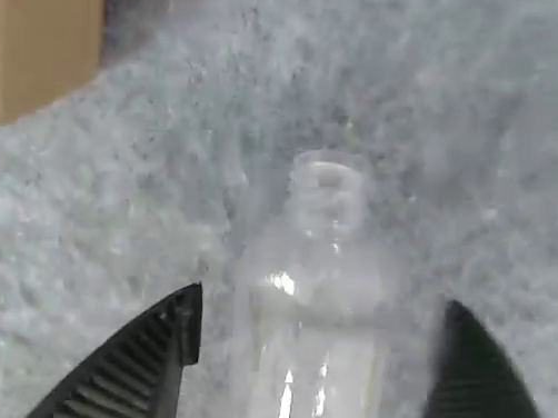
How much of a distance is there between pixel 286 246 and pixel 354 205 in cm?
2.3

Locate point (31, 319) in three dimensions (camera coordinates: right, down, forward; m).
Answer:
(-0.079, 0.035, 0.156)

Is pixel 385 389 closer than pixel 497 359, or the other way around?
pixel 497 359

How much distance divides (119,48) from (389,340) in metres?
0.116

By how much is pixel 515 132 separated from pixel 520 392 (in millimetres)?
69

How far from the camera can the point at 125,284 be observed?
0.150 meters

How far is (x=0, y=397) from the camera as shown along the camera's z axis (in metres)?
0.169

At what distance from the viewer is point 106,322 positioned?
0.512 feet

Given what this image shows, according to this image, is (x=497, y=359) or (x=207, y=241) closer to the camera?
(x=497, y=359)

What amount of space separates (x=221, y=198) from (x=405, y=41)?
0.202ft

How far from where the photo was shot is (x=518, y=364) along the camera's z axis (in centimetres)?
16.2

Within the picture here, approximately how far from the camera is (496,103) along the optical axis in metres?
0.131

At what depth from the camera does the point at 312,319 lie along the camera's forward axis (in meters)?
0.152

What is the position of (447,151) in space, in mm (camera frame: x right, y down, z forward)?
(44, -15, 135)

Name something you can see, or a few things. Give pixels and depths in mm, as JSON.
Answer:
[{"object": "open bottle", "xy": [326, 195], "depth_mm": 139}]

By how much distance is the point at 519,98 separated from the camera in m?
0.130

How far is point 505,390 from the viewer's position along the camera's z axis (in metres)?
0.094
